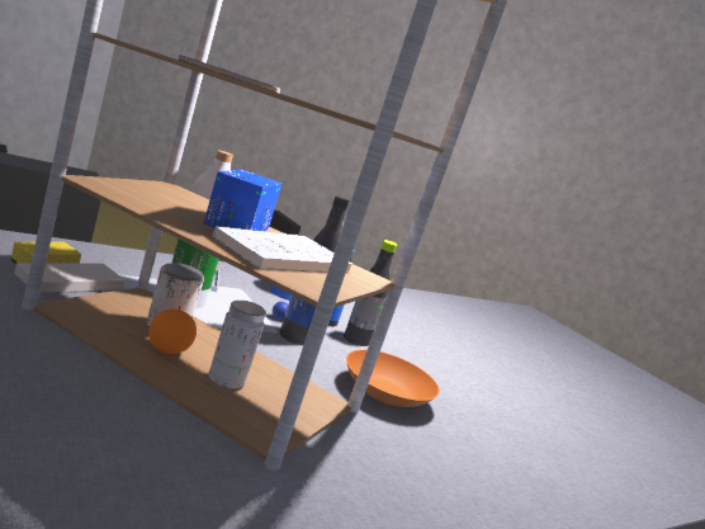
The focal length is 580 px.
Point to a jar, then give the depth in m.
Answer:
(237, 344), 0.856 m

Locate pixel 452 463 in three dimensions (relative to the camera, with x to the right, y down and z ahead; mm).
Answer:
(154, 309, 908)

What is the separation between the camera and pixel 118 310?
1.015 meters

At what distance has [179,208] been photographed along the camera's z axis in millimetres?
923

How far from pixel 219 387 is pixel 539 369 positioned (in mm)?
936

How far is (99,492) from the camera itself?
609 mm

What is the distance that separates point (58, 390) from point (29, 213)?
1.546 metres

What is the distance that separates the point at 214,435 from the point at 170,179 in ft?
1.728

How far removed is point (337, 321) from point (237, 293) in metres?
0.236

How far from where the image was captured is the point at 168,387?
2.722ft

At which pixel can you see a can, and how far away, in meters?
(176,289), 0.956 meters

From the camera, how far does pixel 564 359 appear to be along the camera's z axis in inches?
66.16

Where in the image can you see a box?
(74, 277)

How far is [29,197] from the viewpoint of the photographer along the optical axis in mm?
2027

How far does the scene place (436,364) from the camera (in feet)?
4.266

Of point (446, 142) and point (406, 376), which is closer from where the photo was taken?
point (446, 142)

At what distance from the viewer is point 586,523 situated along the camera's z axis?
2.862ft

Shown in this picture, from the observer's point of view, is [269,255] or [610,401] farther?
[610,401]

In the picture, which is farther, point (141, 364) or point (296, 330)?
point (296, 330)

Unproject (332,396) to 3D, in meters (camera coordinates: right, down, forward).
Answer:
(-0.033, 0.220, 0.972)
